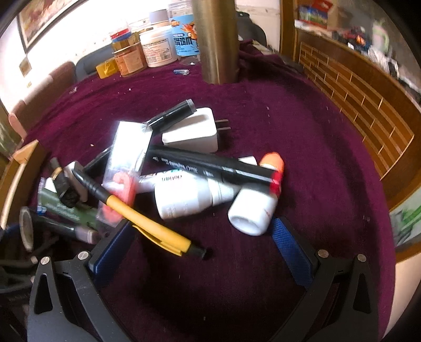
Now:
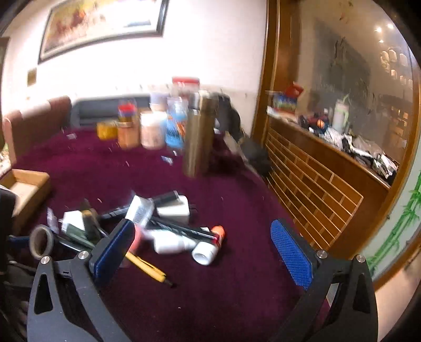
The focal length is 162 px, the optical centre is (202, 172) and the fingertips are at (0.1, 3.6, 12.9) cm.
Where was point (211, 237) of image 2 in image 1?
[264, 179]
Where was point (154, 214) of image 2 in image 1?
[157, 145]
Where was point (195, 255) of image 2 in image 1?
[234, 219]
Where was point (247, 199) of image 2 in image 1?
[304, 108]
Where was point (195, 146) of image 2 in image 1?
[213, 41]
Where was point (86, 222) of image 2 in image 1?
[57, 184]
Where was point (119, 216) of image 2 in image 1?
[103, 159]
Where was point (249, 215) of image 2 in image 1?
[311, 134]
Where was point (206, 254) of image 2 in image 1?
[255, 218]
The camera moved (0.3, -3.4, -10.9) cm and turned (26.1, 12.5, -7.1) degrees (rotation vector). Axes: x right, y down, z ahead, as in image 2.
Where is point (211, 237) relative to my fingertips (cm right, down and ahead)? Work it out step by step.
In image 1: (264, 179)
Lens distortion: too large to triangulate
Estimated depth ≈ 18.9 cm
Right of the camera ≈ 1.2 cm
Down from the camera ≈ 8.0 cm
From the fingertips = (right, down, depth) - fingertips = (1.2, 8.0, 18.9) - (0.1, 3.6, 12.9) = (1.1, 4.4, 6.0) cm
Between the fingers? no
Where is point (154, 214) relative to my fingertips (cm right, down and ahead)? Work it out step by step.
In image 1: (157, 145)
Lens distortion: small
Without the rotation = (157, 145) rotated by (-26.1, -12.5, 7.1) degrees = (113, 213)
Shift in x = 113 - 154 = -41 px
Pixels from centre = 113 - 202 = -89 px
Depth = (focal length × move right - pixels from centre × move ahead) / shift = (162 × 0.3 - (-89) × (-10.9)) / (-41) = (48.6 - 970.1) / (-41) = -921.5 / (-41) = 22.5 cm
Right of the camera ≈ -6.9 cm
Down from the camera ≈ 6.1 cm
From the fingertips = (right, down, depth) - fingertips = (-6.9, 6.1, 22.5) - (0.1, 3.6, 12.9) = (-7.0, 2.5, 9.6) cm
Between the fingers? no
